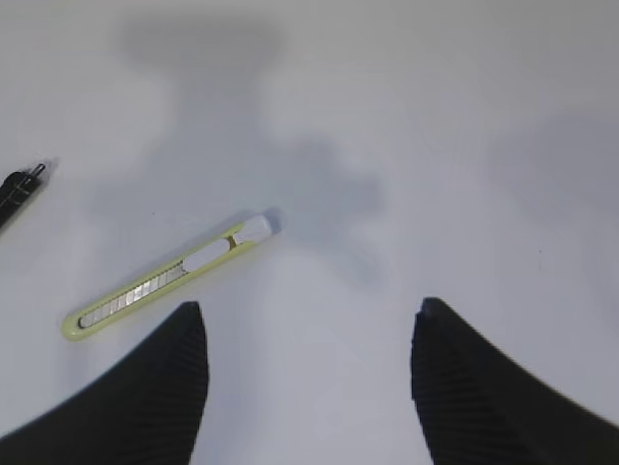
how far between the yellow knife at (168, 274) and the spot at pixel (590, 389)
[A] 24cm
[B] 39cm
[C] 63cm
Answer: [A]
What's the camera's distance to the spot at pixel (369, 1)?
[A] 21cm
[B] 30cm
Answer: [B]
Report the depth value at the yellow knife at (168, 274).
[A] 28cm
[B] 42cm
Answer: [A]
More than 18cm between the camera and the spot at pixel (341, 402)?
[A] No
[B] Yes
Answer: [B]
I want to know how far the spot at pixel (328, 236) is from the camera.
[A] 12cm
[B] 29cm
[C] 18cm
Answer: [B]
